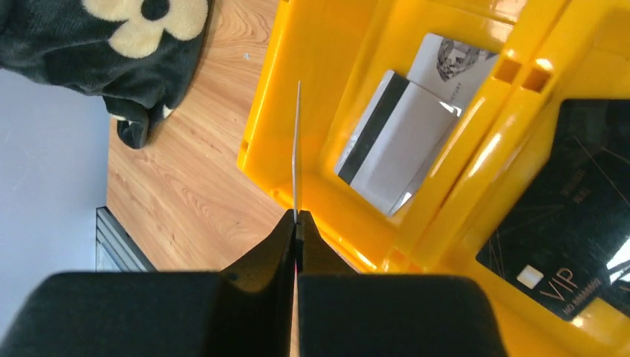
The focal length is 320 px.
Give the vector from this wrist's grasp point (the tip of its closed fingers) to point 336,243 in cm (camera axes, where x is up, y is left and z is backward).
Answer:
(-2.4, -2.2, -6.1)

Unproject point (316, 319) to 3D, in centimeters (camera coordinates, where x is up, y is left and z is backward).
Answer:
(-1.4, 0.0, -3.1)

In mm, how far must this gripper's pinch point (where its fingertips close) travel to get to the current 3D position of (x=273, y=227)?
170

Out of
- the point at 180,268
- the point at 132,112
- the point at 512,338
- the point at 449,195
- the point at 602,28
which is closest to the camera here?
the point at 602,28

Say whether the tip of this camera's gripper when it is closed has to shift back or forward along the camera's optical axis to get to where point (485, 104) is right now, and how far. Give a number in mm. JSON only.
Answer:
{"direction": "back", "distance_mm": 33}

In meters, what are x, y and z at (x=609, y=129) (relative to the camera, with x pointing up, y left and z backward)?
(0.022, -0.140, -0.149)

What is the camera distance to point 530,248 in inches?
6.87

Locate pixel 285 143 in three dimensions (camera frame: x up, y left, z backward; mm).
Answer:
(23, 18, -217)

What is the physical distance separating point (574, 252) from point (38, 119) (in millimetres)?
630

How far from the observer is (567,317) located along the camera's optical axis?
0.551ft

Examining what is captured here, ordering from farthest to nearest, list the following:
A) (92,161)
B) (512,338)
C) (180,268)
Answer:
(92,161) > (180,268) > (512,338)

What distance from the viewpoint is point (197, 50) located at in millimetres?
324

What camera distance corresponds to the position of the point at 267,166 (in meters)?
0.218

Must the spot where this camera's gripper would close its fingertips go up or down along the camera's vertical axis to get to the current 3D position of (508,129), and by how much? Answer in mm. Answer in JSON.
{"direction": "up", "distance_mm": 36}

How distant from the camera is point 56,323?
0.030 meters

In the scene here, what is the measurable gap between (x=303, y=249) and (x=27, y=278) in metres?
0.724

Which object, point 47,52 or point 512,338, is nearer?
point 512,338

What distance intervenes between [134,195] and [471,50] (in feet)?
1.626

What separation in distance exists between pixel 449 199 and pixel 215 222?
0.300 m

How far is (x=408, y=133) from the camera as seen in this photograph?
0.679 ft

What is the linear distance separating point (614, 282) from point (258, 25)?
298 mm

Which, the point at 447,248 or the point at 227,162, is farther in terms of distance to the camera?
the point at 227,162

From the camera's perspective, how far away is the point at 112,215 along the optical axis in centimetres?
60.1

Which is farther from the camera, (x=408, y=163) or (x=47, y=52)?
(x=47, y=52)

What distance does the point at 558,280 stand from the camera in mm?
168

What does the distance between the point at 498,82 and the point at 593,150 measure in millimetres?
84

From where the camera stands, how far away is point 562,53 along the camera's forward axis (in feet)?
0.326
